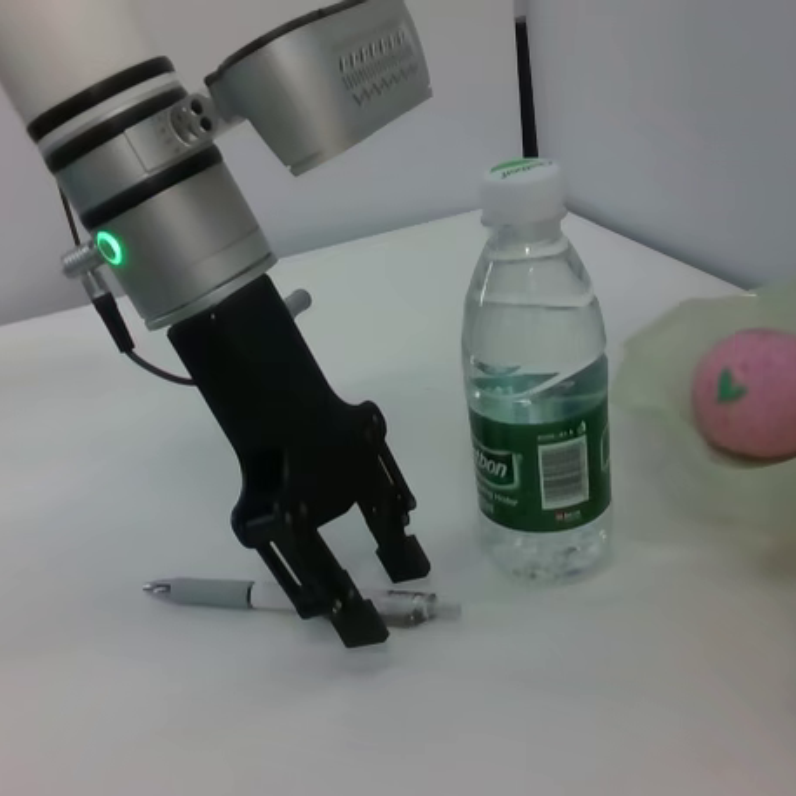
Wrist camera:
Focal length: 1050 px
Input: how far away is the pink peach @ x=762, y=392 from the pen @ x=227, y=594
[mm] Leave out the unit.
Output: 268
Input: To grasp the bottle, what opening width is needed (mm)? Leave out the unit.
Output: 59
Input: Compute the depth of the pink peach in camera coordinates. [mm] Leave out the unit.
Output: 504
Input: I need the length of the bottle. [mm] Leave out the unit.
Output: 180
